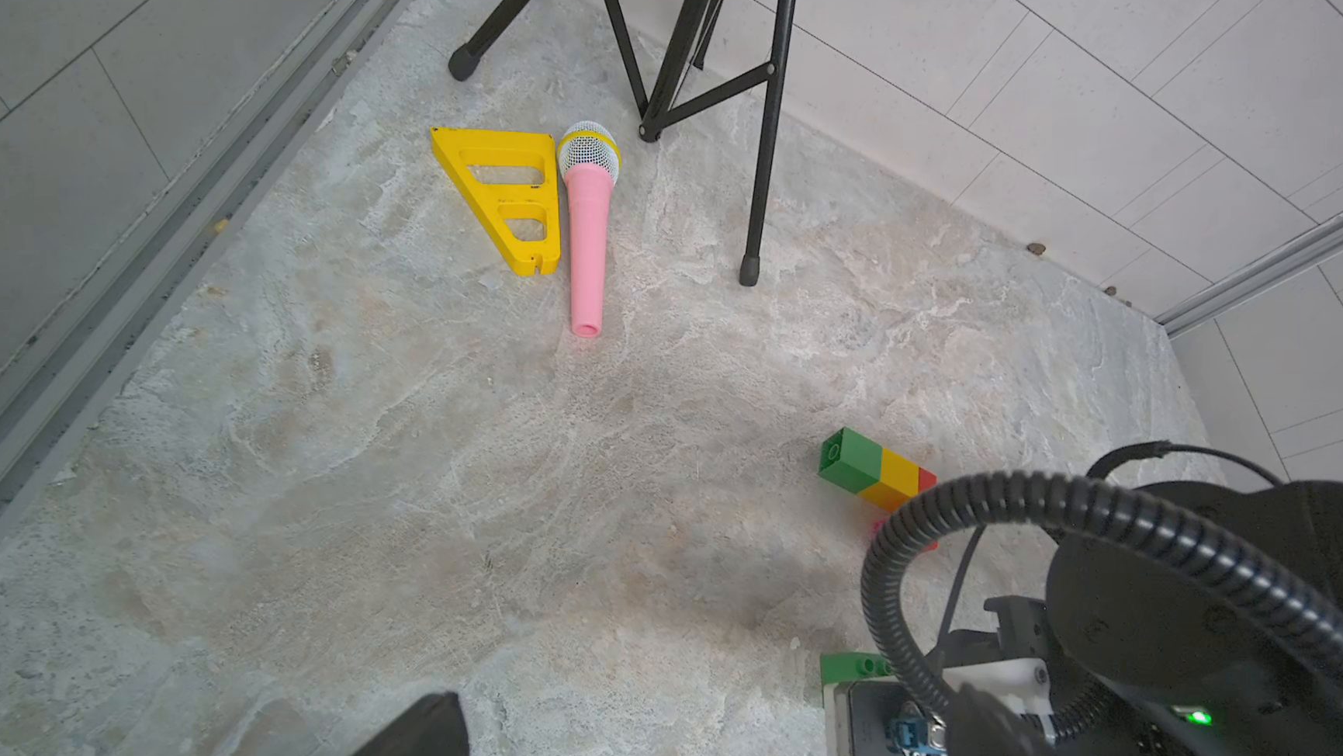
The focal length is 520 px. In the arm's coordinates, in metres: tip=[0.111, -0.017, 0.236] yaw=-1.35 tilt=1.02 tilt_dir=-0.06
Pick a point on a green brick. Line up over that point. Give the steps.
Green brick: pixel (850, 456)
Going straight down, the gripper lands at: (535, 716)
Error right in the image ≈ 0.209 m
Error up in the image ≈ 0.165 m
Image right, in the arm's axes = (cos(yaw), sin(yaw)) = (cos(-1.35), sin(-1.35)) = (0.219, -0.976)
Image up, in the arm's axes = (-sin(yaw), cos(yaw)) = (0.976, 0.219)
Move = error right × image right + error up × image up = 0.209 × (0.219, -0.976) + 0.165 × (0.976, 0.219) = (0.207, -0.168) m
Goal = tip + move = (0.111, -0.017) + (0.207, -0.168) = (0.318, -0.185) m
Length of the move = √(0.207² + (-0.168)²) = 0.267 m
Lined up to begin with (within 0.02 m)? 0.267 ≥ 0.02, so no
